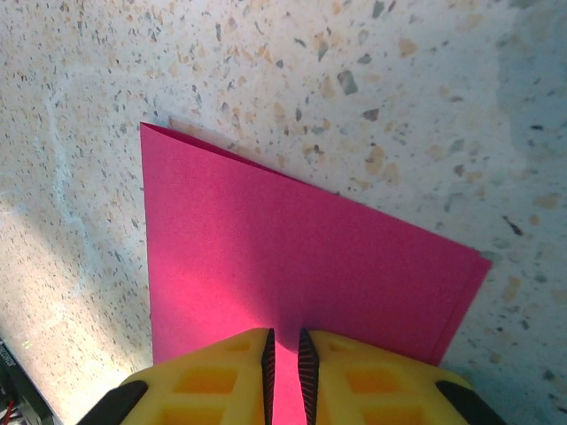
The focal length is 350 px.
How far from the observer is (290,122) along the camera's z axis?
0.248ft

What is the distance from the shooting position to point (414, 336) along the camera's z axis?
0.239 feet

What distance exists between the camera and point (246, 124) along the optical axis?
8.3 centimetres

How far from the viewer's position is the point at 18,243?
9.35 inches

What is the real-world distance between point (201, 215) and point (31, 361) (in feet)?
1.132

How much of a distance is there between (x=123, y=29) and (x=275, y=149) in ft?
0.208

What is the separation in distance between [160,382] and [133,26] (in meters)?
0.094

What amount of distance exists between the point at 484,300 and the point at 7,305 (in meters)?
0.395

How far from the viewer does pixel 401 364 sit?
6.8cm

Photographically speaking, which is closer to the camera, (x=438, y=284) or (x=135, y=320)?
(x=438, y=284)

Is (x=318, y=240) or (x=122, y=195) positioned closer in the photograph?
(x=318, y=240)

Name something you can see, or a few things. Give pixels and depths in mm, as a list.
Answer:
- paper (292, 256): 87 mm
- table (266, 72): 76 mm

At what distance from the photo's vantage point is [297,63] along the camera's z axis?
0.070m

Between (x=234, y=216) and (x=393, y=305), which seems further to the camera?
(x=234, y=216)

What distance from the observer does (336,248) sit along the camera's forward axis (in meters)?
0.078

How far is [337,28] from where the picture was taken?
63 mm

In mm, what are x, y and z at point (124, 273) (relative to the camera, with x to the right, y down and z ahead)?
(-69, 24, 148)

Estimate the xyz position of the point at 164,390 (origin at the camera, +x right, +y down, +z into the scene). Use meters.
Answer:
(-0.021, 0.030, 0.059)
